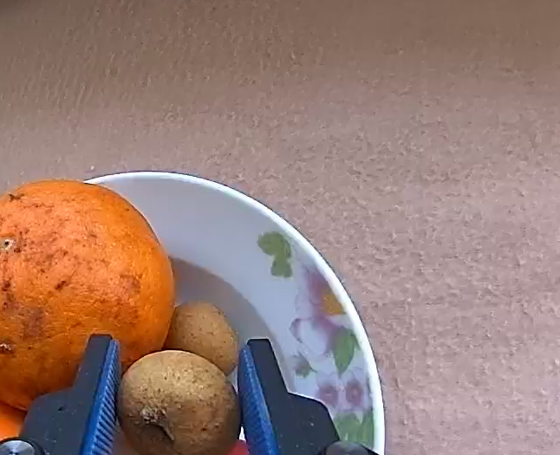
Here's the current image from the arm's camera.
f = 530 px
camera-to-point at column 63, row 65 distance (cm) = 24.8
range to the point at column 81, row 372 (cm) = 10.0
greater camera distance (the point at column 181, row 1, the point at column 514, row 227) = point at column 181, row 1
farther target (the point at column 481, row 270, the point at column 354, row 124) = point at column 354, row 124
